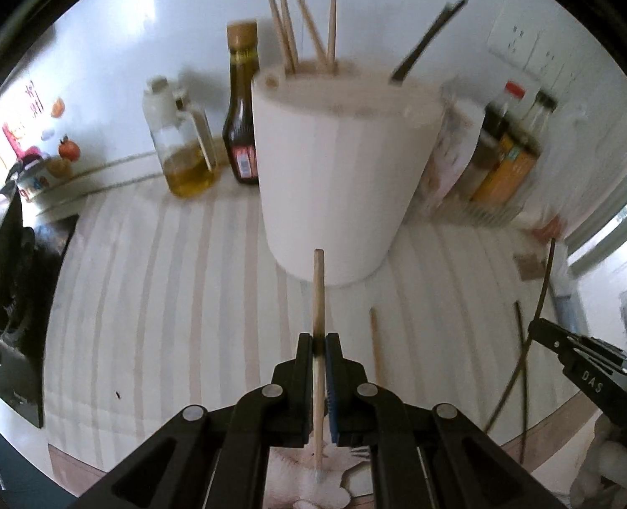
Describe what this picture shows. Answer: A black gripper works over a striped kitchen counter with a white container of sticks, bottles and jars, and a few loose sticks.
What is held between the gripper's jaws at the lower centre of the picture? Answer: A pale wooden stick, like a chopstick
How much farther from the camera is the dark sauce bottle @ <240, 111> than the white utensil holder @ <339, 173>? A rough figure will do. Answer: 0.09 m
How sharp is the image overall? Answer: It is somewhat soft and grainy, though the main objects are still easy to make out.
